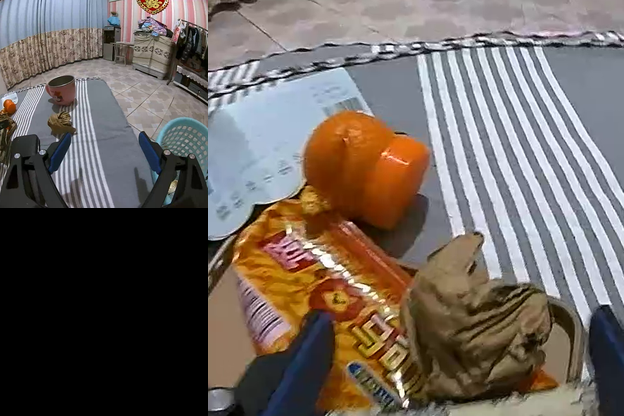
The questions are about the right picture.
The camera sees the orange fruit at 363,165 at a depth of sixteen centimetres.
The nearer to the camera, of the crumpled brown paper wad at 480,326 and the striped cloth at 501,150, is the crumpled brown paper wad.
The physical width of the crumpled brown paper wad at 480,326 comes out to four centimetres.
